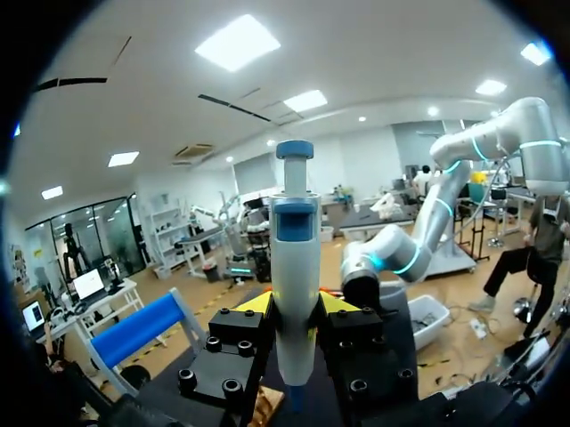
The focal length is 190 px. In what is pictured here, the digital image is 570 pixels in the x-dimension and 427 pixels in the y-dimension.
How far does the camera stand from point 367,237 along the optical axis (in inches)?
113.03

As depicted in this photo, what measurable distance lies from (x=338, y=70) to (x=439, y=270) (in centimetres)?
270.4

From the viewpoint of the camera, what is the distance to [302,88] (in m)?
2.22

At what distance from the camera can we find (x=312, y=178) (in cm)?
533.2

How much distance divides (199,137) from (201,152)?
0.98m

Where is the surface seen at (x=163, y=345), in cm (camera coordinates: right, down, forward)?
(-137.8, 129.7, 131.3)

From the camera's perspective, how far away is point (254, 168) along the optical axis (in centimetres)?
589.7

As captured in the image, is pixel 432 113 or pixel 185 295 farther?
pixel 432 113

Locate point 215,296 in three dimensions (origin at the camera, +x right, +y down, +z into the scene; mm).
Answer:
(-1109, 1049, 2378)

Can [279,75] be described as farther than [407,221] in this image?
Yes

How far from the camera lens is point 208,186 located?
541.0 centimetres

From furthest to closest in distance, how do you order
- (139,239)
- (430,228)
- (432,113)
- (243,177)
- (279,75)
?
1. (243,177)
2. (139,239)
3. (432,113)
4. (279,75)
5. (430,228)

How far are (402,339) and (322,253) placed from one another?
111.71 inches

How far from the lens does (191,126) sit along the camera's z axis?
2.48 meters

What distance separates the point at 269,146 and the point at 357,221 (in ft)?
12.88

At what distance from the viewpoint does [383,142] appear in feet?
14.59

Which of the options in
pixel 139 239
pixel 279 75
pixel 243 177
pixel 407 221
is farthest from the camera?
pixel 243 177

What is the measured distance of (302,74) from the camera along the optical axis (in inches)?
72.13

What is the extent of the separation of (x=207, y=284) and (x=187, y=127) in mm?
2641

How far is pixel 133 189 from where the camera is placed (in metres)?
3.67

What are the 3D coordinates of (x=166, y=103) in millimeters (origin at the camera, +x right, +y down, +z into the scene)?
(-1555, -1449, 1553)

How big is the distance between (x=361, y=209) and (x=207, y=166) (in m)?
4.66

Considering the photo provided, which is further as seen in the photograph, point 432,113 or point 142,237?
point 142,237
